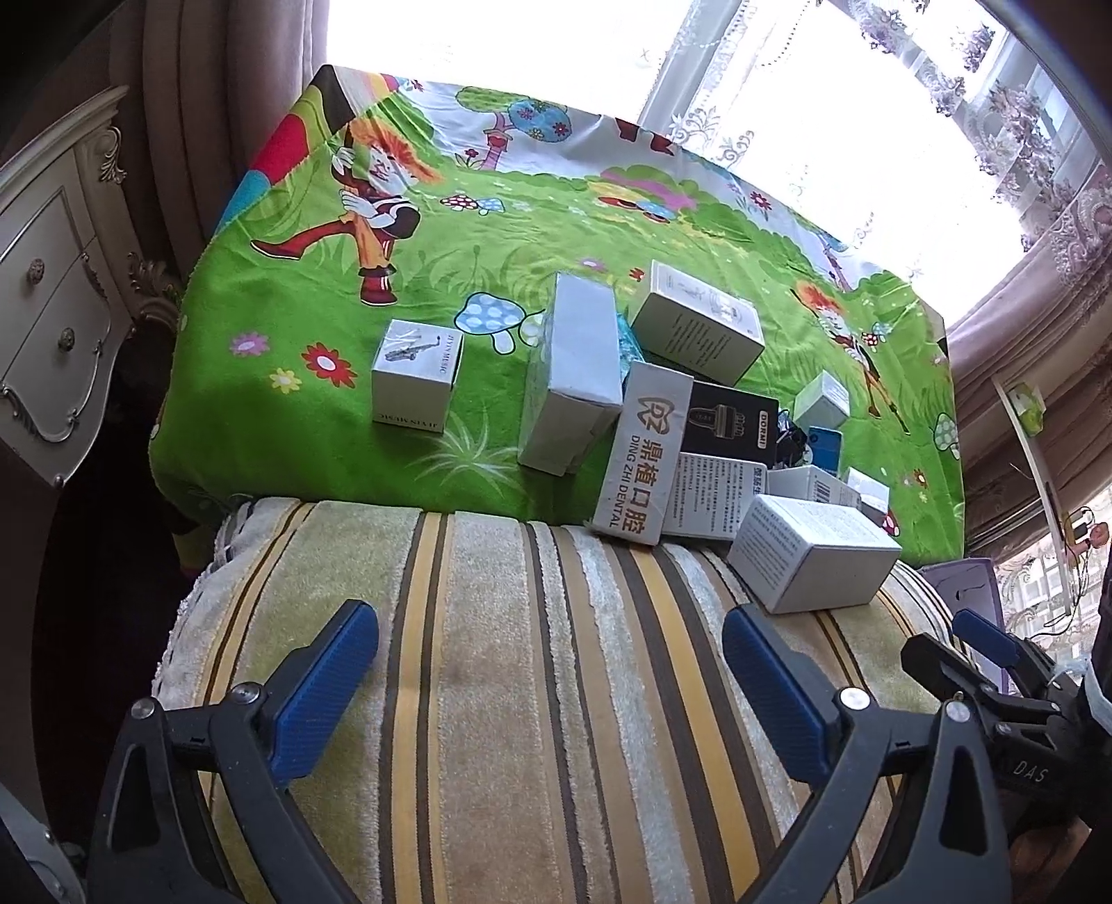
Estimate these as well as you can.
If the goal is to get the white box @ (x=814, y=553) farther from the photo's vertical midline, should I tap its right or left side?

Left

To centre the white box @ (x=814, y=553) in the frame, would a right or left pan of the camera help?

Right

